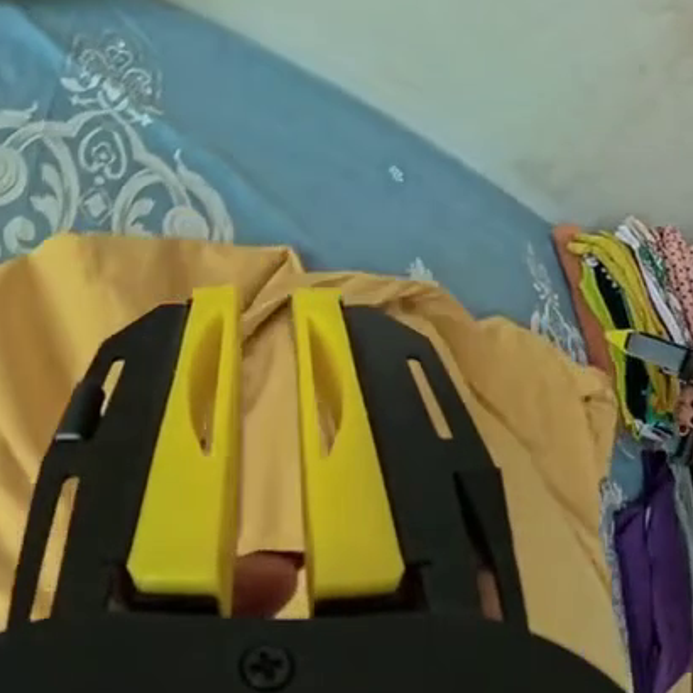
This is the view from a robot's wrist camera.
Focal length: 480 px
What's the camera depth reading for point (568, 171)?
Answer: around 1120 millimetres
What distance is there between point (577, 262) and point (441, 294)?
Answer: around 728 millimetres
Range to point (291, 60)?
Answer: around 727 millimetres
